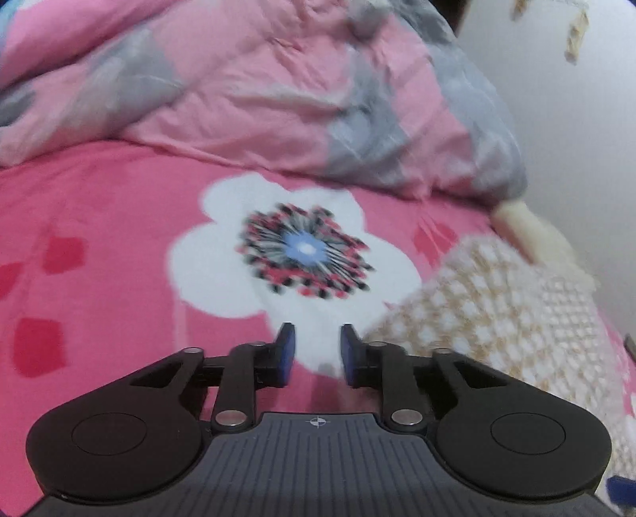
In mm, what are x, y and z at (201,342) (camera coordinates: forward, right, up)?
(169, -74, -49)

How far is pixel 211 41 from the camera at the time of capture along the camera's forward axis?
13.17 inches

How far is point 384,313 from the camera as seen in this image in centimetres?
24.1

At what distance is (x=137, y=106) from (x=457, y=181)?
523 millimetres

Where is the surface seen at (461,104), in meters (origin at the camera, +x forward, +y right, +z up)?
(0.469, 0.268, 0.303)

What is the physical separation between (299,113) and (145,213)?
9.26 inches

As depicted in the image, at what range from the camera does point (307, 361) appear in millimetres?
183

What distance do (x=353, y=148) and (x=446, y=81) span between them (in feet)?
1.101

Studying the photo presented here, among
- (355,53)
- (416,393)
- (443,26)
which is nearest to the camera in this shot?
(416,393)

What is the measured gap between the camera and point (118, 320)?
156mm

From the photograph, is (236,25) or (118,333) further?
(236,25)

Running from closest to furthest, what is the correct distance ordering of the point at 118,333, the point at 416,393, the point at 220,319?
the point at 416,393
the point at 118,333
the point at 220,319

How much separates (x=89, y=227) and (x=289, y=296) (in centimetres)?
18.9

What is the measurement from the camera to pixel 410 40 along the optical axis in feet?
1.463

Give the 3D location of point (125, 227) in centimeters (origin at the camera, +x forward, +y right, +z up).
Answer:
(21.7, -17.1, 3.0)

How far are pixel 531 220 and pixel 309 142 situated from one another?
433 mm

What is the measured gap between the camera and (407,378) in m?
0.079

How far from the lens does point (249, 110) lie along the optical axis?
0.348 meters

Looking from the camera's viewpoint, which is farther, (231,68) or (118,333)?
(231,68)

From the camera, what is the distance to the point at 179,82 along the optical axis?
1.056 ft

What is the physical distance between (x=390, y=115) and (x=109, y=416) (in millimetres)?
445

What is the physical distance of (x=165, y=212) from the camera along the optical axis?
9.79 inches

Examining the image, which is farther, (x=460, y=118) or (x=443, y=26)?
(x=443, y=26)
